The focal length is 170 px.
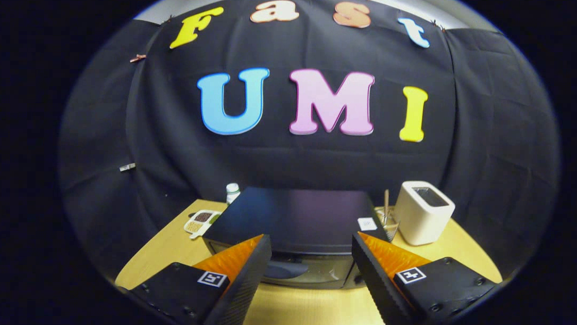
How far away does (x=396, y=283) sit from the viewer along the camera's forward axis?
0.176 feet

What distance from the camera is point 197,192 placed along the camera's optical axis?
2.720 ft

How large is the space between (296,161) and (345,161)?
9.00 inches

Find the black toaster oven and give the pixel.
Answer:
[296, 222]

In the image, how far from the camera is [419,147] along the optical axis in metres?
0.726

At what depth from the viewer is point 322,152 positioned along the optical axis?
76.8 cm

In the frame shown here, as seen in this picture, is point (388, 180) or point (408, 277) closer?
point (408, 277)

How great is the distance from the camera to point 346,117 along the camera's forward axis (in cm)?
71.8

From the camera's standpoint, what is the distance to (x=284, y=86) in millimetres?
698

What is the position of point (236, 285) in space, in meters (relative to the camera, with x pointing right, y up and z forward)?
(-0.031, -0.075, 0.067)

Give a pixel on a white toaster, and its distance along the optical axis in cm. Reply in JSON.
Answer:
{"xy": [424, 213], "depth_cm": 32.3}

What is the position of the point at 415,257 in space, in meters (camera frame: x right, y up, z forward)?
(0.080, -0.073, 0.075)

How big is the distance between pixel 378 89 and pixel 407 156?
0.418 meters

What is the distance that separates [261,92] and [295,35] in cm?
38.2

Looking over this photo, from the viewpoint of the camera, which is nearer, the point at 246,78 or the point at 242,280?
the point at 242,280

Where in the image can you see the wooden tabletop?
(307, 313)

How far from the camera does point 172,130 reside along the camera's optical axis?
2.398 ft

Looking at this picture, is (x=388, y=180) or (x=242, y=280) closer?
(x=242, y=280)

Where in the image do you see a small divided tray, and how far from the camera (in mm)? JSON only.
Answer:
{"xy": [201, 221], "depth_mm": 542}

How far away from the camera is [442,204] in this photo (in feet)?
1.085

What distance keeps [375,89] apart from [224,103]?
2.316 ft

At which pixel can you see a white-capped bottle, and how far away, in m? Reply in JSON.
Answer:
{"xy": [232, 192], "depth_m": 0.558}
